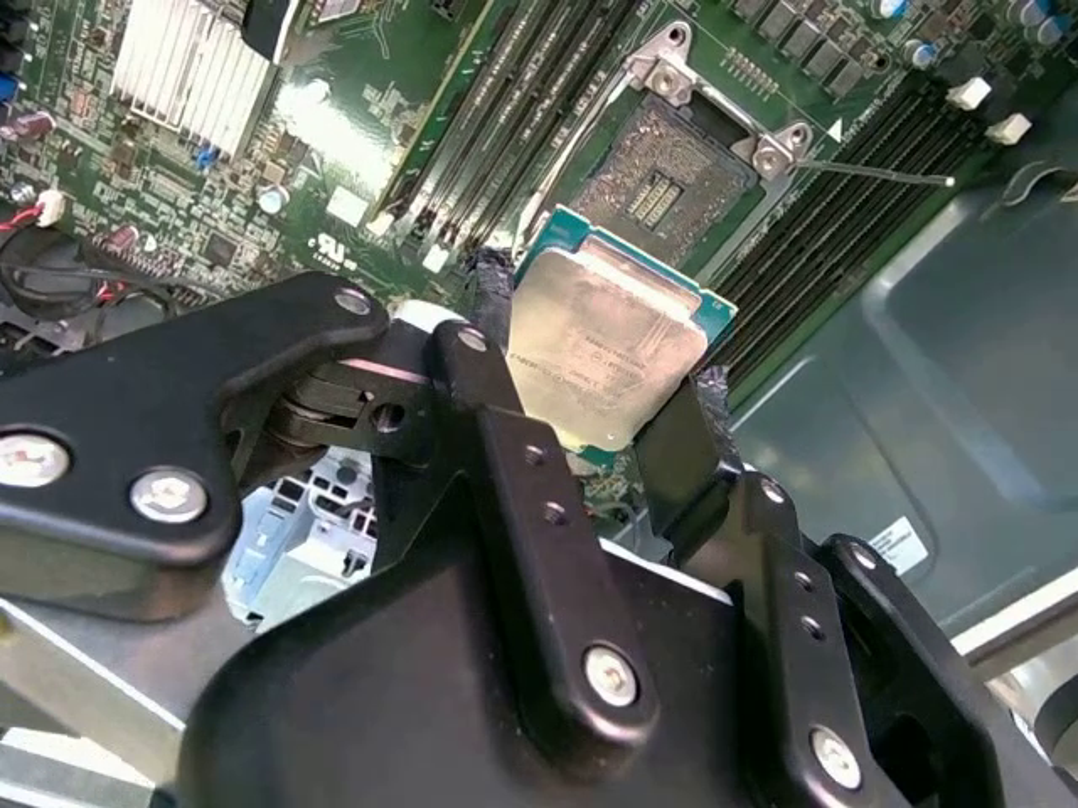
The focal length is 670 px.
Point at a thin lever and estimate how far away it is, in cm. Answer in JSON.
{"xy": [875, 172], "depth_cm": 23.2}
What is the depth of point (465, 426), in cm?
9.0
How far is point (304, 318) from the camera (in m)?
0.09
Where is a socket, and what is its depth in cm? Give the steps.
Location: (672, 169)
Edges: (610, 149), (723, 223)
Apparent span = √((723 − 610)² + (223 − 149)²) = 135 px
Real span ≈ 5.1 cm
Depth = focal length × real span / apparent span = 670 × 5.1 / 135 = 25.3 cm
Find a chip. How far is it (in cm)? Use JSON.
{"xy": [607, 345], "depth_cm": 14.8}
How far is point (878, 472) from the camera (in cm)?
21.6
